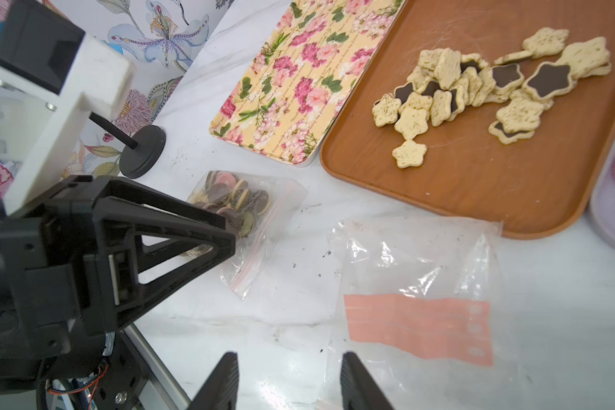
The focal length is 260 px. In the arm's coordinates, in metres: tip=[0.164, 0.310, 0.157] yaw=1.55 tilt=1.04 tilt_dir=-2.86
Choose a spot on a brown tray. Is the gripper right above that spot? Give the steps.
Brown tray: pixel (526, 182)
Spot straight below the gripper: (371, 374)
Offset right in the image ≈ 0.142 m
Offset up in the image ≈ 0.127 m
Image right, in the arm's axes = (cos(yaw), sin(yaw)) = (cos(1.55), sin(1.55)) = (0.021, 1.000)
Image up, in the arm's axes = (-sin(yaw), cos(yaw)) = (-1.000, 0.021)
Move = offset right * image right + offset up * image up = 0.142 * (0.021, 1.000) + 0.127 * (-1.000, 0.021) = (-0.124, 0.145) m
New position = tip + move = (0.164, 0.310) + (-0.124, 0.145) = (0.040, 0.455) m
Distance to move = sqrt((-0.124)^2 + 0.145^2) = 0.191 m
Lined up (within 0.02 m)? 0.191 >= 0.02, so no
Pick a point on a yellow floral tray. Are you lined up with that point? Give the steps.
Yellow floral tray: pixel (281, 108)
Spot straight below the gripper: (371, 374)
Offset right in the image ≈ -0.083 m
Offset up in the image ≈ 0.320 m
Image right, in the arm's axes = (cos(yaw), sin(yaw)) = (cos(1.55), sin(1.55)) = (0.021, 1.000)
Image up, in the arm's axes = (-sin(yaw), cos(yaw)) = (-1.000, 0.021)
Move = offset right * image right + offset up * image up = -0.083 * (0.021, 1.000) + 0.320 * (-1.000, 0.021) = (-0.322, -0.076) m
New position = tip + move = (0.164, 0.310) + (-0.322, -0.076) = (-0.158, 0.234) m
Distance to move = sqrt((-0.322)^2 + (-0.076)^2) = 0.331 m
Lined up (within 0.02 m)? 0.331 >= 0.02, so no
